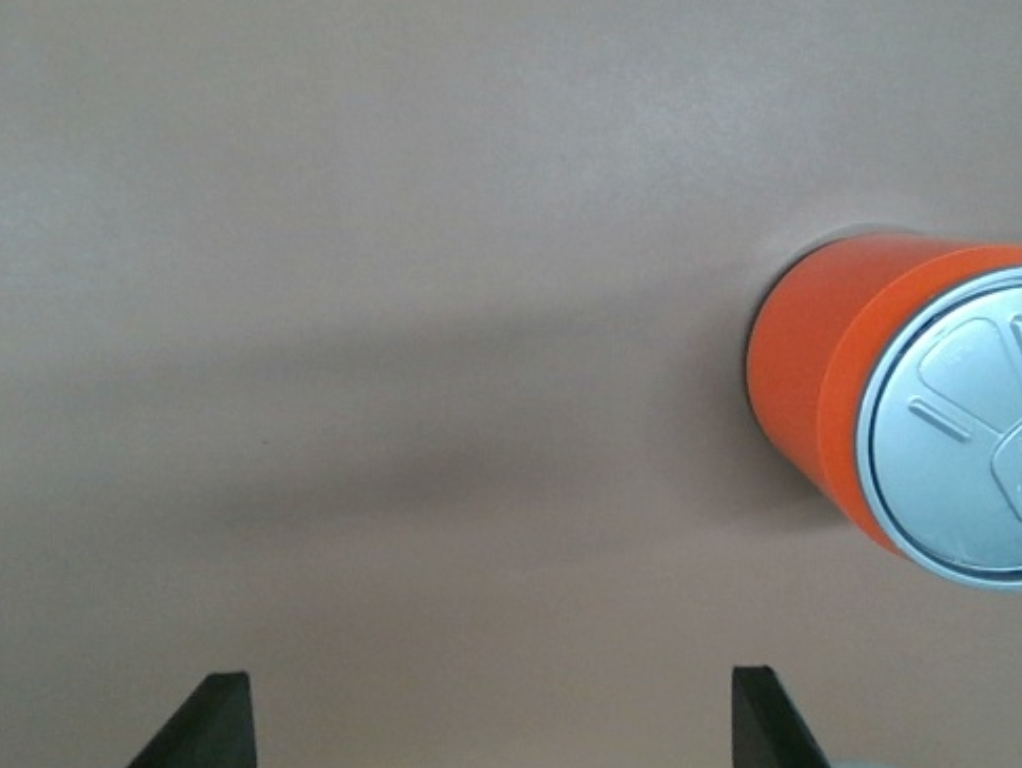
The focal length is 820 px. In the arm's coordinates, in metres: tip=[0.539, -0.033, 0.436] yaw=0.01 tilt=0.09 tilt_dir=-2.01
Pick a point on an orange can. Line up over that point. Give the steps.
Orange can: pixel (974, 423)
Going straight down, the gripper lands at: (550, 347)
Error right in the picture ≈ 0.212 m
Error up in the picture ≈ -0.009 m
Picture right, in the arm's axes = (cos(yaw), sin(yaw)) = (cos(0.01), sin(0.01)) = (1.000, 0.010)
Picture up, in the arm's axes = (-sin(yaw), cos(yaw)) = (-0.010, 1.000)
Move = error right * picture right + error up * picture up = 0.212 * (1.000, 0.010) + (-0.009) * (-0.010, 1.000) = (0.212, -0.007) m
Target = tip + move = (0.539, -0.033) + (0.212, -0.007) = (0.751, -0.040) m
Distance to move = sqrt(0.212^2 + (-0.007)^2) = 0.212 m
Already lined up (within 0.02 m)? 0.212 >= 0.02, so no
